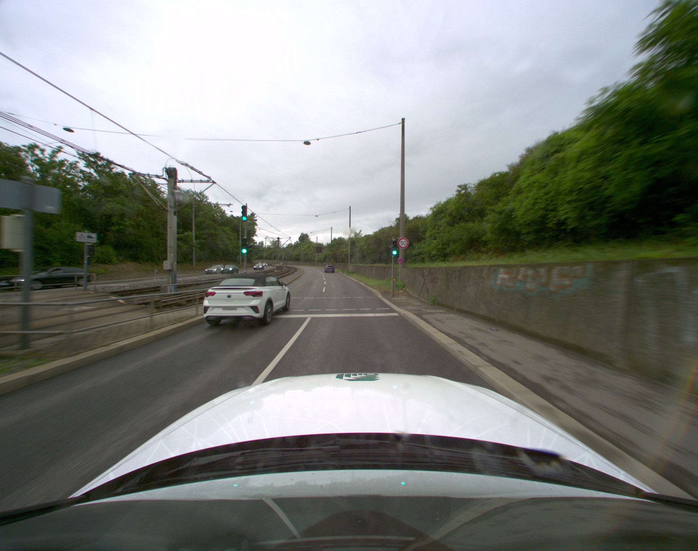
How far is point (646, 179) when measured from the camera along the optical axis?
197 inches

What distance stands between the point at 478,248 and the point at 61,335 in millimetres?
13591

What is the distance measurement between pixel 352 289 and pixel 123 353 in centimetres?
1435

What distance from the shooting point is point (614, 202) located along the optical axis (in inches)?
206

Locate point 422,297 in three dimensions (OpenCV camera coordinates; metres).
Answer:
(3.48, 1.21, 13.29)

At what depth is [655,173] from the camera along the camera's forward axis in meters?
4.68

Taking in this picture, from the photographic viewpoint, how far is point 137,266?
31.5m

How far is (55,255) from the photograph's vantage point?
22255 millimetres

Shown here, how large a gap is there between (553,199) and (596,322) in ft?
13.3

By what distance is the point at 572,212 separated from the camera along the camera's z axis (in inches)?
240

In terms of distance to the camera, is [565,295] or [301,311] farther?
[301,311]

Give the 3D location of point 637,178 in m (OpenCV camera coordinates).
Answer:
(4.94, -1.65, 4.55)

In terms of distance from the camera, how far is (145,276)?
102 ft

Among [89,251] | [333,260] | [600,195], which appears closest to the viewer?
[600,195]

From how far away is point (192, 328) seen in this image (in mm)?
6698

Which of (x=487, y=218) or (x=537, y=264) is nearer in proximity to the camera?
(x=537, y=264)

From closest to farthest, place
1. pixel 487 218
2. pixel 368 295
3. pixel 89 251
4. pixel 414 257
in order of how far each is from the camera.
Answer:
pixel 487 218
pixel 368 295
pixel 414 257
pixel 89 251

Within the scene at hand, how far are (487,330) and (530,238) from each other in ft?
11.9

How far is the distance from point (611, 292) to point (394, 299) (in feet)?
33.1

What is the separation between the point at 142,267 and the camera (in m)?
32.0

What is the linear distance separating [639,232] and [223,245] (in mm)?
64386

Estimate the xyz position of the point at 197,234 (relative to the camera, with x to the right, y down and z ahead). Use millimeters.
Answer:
(-28319, -7043, 47310)

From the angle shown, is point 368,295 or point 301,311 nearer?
point 301,311
